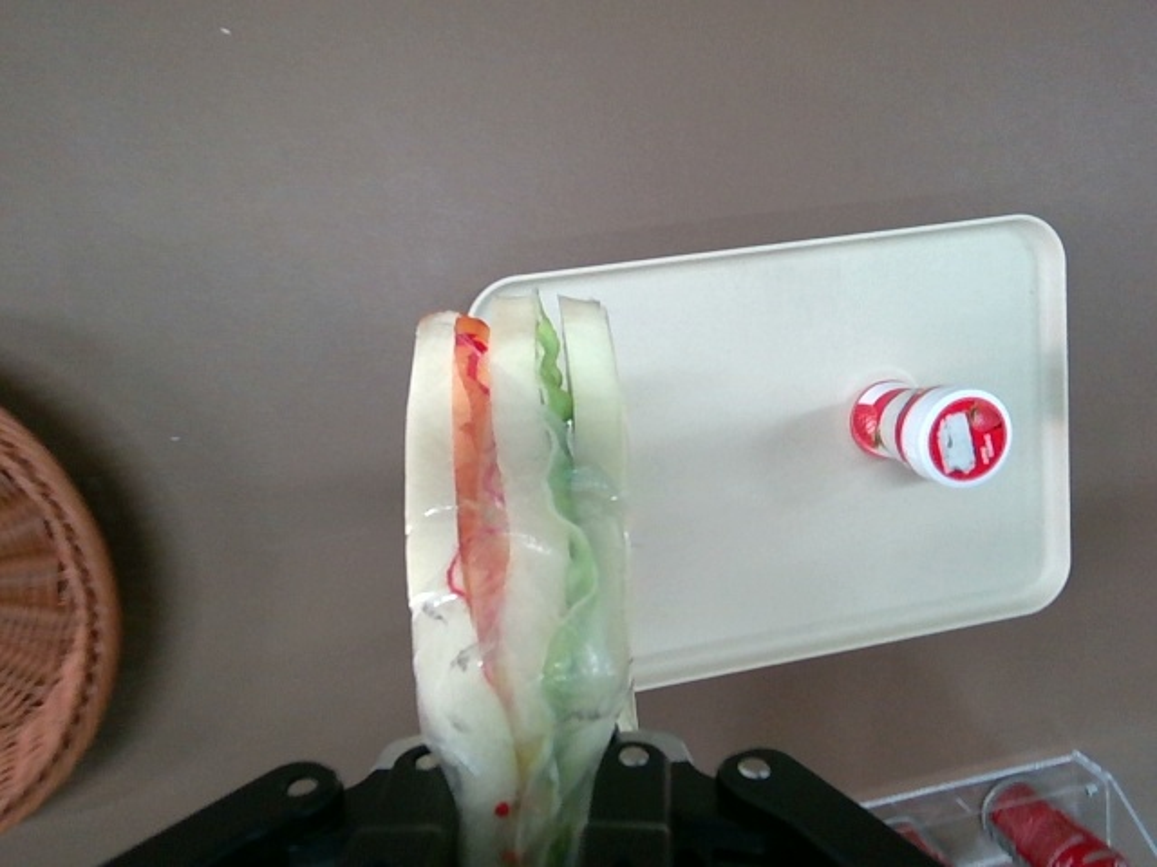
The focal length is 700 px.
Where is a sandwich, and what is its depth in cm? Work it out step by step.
Position in the image: (521, 580)
Endpoints: (407, 583), (626, 577)
Size in pixels = √((626 - 407)² + (583 - 577)²) = 219 px
Actual size ≈ 4.0 cm
Distance from the camera = focal length × actual size / size in pixels = 700 × 4.0 / 219 = 12.8 cm
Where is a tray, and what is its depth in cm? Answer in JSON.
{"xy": [778, 526], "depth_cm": 45.1}
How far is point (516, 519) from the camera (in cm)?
12.5
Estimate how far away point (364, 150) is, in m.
0.389
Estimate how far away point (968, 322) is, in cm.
44.7
